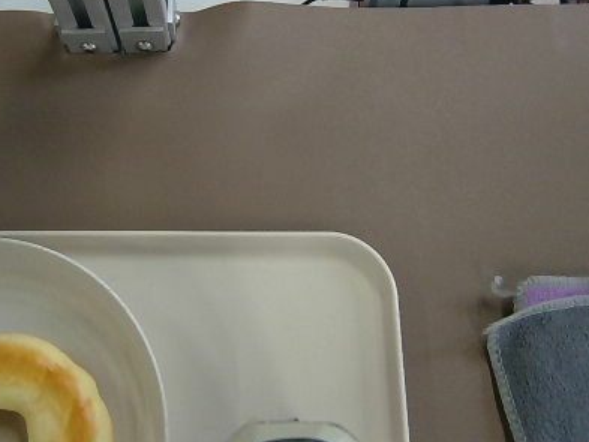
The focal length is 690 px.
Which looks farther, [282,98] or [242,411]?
[282,98]

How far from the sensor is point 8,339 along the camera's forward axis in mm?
324

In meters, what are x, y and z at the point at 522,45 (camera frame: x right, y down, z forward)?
(0.138, -0.106, 0.426)

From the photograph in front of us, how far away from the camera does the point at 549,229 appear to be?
1.281ft

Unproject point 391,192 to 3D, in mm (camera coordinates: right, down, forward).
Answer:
(54, -16, 392)

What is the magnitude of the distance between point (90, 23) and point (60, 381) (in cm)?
19.9

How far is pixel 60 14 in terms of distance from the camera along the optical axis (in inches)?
14.66

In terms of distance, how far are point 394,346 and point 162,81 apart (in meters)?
0.200

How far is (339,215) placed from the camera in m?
0.386

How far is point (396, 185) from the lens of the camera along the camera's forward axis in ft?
1.291

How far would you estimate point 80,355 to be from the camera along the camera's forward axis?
0.344 m

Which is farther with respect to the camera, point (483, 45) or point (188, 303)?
point (483, 45)

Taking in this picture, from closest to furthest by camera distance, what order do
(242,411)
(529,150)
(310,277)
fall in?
1. (242,411)
2. (310,277)
3. (529,150)

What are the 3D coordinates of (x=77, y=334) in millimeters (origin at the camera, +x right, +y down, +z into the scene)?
(-109, 57, 345)

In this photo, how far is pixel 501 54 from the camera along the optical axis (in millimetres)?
423

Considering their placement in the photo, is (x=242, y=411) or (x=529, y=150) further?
(x=529, y=150)

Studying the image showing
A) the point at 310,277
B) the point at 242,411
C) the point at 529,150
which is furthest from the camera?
the point at 529,150

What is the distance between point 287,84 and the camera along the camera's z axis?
1.340ft

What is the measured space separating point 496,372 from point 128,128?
0.238m

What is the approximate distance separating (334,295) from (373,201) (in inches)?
2.30

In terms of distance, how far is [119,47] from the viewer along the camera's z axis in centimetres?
40.4

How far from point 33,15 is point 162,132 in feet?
0.378

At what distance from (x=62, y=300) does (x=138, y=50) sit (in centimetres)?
15.7
